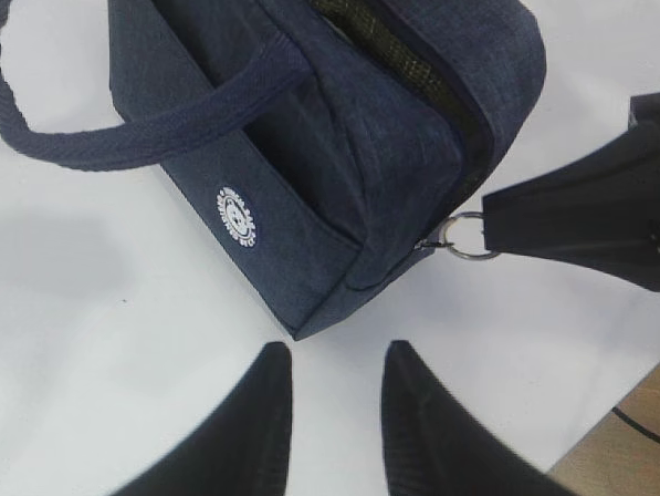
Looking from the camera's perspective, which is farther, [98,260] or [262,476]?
[98,260]

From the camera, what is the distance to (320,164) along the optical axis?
207 mm

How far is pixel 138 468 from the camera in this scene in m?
0.298

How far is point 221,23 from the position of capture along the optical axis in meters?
0.203

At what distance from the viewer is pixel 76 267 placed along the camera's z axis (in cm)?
33.2

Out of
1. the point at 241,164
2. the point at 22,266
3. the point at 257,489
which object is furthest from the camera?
the point at 22,266

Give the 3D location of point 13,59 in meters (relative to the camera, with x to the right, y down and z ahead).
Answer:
(-0.220, -0.132, 0.379)

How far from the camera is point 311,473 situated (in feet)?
1.027

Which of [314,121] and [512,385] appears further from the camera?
[512,385]

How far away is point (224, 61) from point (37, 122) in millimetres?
215

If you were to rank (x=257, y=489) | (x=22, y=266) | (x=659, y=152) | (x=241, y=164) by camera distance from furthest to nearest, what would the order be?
(x=22, y=266) → (x=241, y=164) → (x=659, y=152) → (x=257, y=489)

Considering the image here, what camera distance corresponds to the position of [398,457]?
100 mm

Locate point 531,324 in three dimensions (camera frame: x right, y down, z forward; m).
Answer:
(0.137, 0.052, 0.374)

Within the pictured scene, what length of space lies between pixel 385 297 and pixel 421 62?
7.22 inches

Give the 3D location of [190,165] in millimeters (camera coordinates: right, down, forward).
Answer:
(-73, -43, 284)

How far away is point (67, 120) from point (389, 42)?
25.3cm

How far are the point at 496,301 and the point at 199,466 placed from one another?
1.084 feet

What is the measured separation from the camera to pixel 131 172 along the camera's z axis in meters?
0.362

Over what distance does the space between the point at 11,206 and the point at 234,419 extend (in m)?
0.317

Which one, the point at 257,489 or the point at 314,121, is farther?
the point at 314,121

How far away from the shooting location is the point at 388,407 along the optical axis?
108 mm

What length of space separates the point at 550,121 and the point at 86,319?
37.6cm

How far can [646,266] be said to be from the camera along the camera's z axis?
0.200 metres
